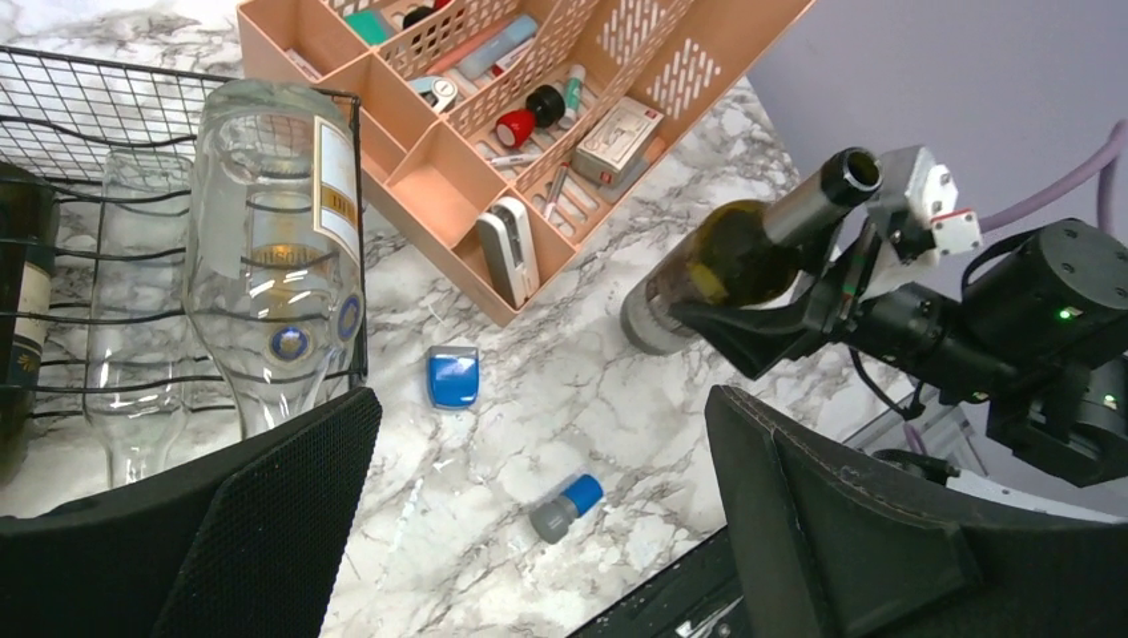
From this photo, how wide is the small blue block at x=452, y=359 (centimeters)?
4.1 cm.
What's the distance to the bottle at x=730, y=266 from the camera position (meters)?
0.368 m.
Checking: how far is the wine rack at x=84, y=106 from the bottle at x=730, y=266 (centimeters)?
52.0 cm.
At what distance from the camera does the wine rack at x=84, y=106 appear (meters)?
0.457 m.
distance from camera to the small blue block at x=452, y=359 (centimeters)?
49.3 cm.
